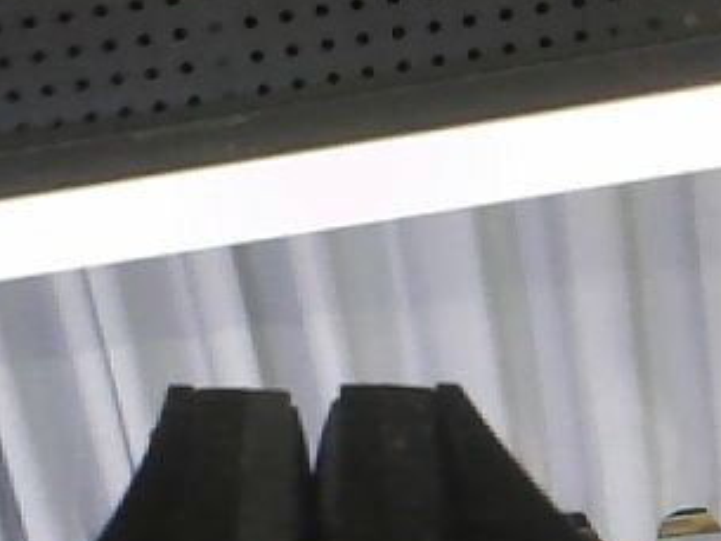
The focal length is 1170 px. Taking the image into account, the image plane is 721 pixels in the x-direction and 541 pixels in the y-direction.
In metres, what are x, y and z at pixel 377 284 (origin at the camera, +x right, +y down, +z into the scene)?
(0.019, 0.016, 1.358)

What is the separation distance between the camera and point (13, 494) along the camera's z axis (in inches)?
57.60

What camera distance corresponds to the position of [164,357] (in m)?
1.375

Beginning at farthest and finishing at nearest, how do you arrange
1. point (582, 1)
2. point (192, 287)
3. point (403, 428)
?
point (192, 287), point (582, 1), point (403, 428)

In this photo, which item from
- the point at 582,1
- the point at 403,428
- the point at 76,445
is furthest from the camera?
the point at 76,445

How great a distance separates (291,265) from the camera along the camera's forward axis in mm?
1319

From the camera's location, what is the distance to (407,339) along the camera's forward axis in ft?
4.607

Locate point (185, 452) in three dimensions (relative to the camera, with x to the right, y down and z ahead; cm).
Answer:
(-1.5, 1.6, 10.4)

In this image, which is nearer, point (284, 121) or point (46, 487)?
point (284, 121)

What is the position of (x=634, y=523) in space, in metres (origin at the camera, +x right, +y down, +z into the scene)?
(0.332, 0.306, 1.479)

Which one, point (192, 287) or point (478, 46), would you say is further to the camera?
point (192, 287)

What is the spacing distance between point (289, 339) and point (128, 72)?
894 millimetres

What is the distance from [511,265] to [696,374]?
0.264 meters

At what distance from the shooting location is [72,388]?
1404 mm

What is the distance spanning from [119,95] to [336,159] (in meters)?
0.103

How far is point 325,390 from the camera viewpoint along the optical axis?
53.98 inches

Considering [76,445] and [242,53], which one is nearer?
[242,53]

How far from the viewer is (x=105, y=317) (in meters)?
1.317

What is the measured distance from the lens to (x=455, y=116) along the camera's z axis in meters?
0.532

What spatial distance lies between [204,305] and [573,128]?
0.867 meters

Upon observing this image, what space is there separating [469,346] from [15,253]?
888mm

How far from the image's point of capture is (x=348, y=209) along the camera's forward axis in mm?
524

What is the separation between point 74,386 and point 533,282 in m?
0.552
